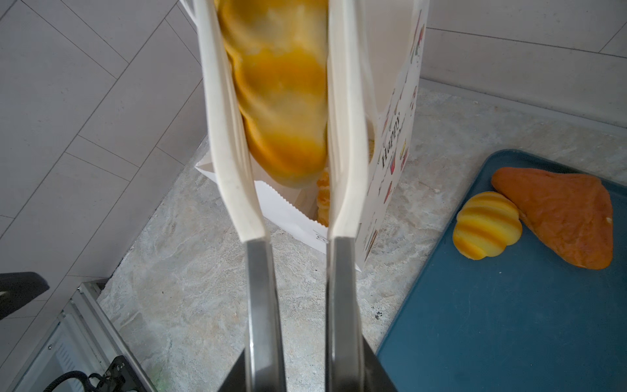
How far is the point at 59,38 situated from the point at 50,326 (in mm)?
565

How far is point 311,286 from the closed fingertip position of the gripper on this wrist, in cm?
28.6

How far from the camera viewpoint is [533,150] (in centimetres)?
33.4

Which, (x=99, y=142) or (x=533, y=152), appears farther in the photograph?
(x=99, y=142)

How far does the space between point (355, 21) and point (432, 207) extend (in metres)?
0.339

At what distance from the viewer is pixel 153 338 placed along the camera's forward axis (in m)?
0.431

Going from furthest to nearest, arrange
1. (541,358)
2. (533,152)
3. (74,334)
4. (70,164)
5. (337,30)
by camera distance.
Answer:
(74,334), (70,164), (533,152), (541,358), (337,30)

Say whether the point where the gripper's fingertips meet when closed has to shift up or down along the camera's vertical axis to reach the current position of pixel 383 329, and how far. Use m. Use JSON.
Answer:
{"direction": "down", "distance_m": 0.112}

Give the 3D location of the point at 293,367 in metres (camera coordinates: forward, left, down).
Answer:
(0.345, 0.014, 0.229)

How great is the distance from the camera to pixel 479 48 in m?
0.348

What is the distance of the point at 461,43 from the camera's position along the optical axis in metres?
0.357

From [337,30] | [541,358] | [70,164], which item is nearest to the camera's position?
[337,30]

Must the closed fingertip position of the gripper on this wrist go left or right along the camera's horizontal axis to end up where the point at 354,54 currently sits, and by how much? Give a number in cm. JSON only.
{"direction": "right", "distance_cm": 1.9}

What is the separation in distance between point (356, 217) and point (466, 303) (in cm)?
32.9

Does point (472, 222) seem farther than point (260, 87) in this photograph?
Yes

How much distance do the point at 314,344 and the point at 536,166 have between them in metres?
0.412

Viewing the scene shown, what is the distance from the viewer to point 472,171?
1.147ft

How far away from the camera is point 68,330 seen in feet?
1.617

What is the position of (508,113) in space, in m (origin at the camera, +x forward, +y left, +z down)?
(0.358, -0.337, -0.149)

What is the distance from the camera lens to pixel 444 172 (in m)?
0.361

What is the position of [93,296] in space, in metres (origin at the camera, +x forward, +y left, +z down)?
(0.506, 0.480, 0.182)

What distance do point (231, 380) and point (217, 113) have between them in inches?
3.02

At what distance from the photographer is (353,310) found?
6.4 cm

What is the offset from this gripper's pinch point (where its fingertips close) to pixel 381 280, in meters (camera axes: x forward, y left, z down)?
(0.249, -0.126, 0.050)

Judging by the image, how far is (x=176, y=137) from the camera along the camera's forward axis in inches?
21.71

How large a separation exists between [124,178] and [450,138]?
66.9 cm

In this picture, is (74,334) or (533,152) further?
(74,334)
